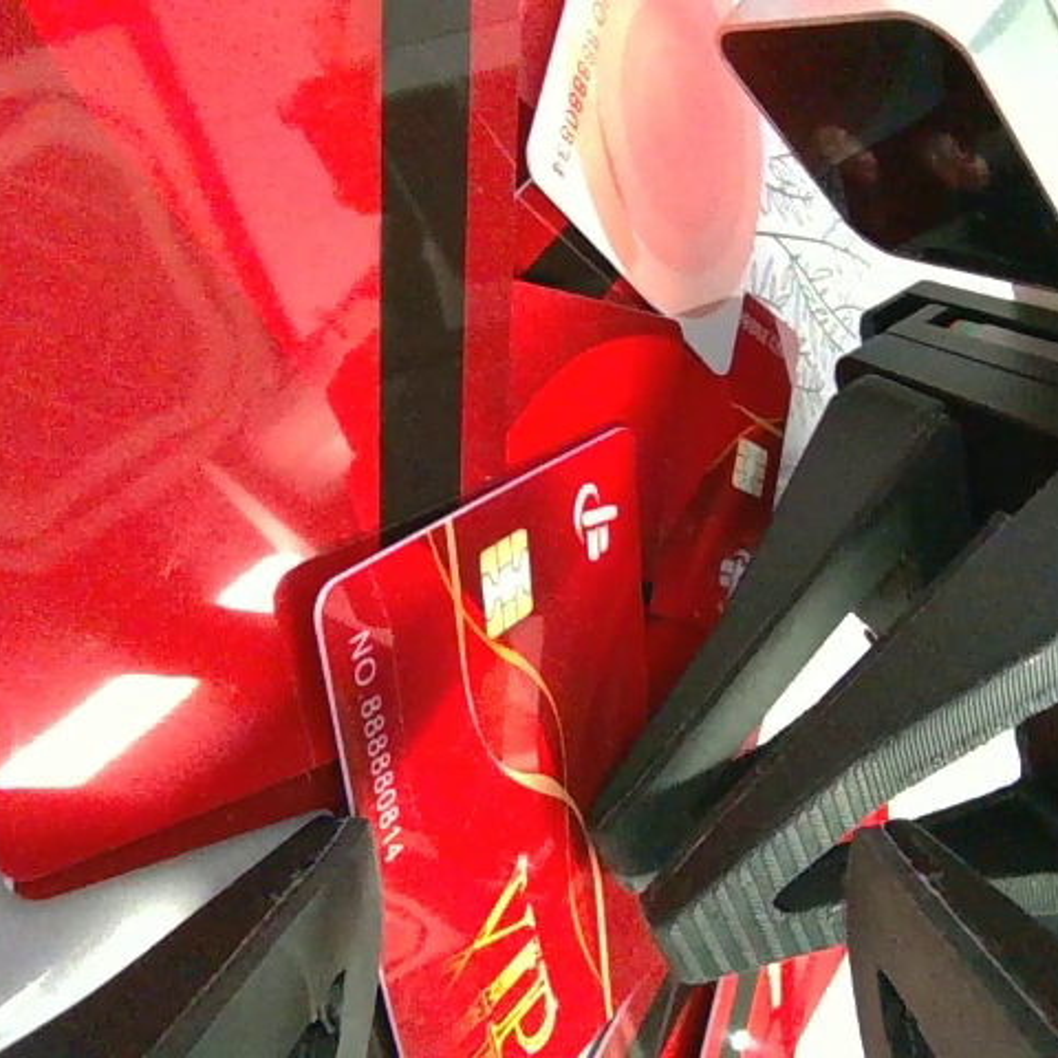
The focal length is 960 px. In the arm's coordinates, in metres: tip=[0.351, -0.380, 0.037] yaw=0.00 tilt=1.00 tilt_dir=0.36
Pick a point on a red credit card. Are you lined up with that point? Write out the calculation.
Red credit card: at (512, 752)
Spot straight below the gripper: (448, 814)
Offset right in the picture ≈ 0.011 m
Offset up in the picture ≈ 0.004 m
Picture right, in the arm's axes = (cos(yaw), sin(yaw)) = (cos(0.00), sin(0.00)) = (1.000, 0.000)
Picture up, in the arm's axes = (-sin(yaw), cos(yaw)) = (0.000, 1.000)
Move = offset right × picture right + offset up × picture up = 0.011 × (1.000, 0.000) + 0.004 × (0.000, 1.000) = (0.011, 0.004) m
New position = tip + move = (0.351, -0.380) + (0.011, 0.004) = (0.362, -0.376) m
Distance to move = √(0.011² + 0.004²) = 0.012 m
Lined up (within 0.02 m)? 0.012 < 0.02, so yes
